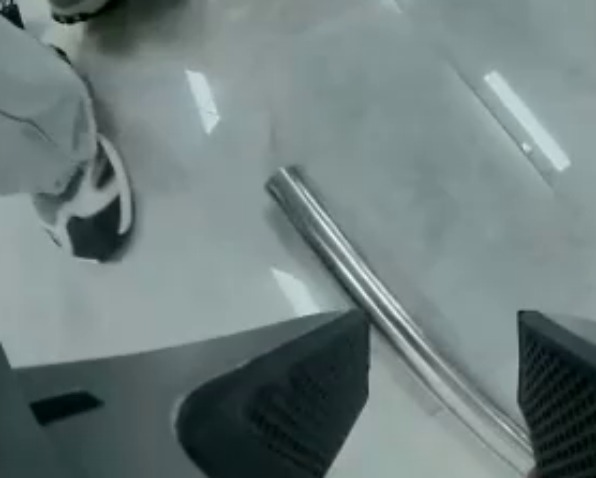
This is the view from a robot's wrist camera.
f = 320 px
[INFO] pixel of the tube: (380, 307)
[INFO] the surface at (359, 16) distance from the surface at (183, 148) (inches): 8.3
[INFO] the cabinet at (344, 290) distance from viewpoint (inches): not in frame
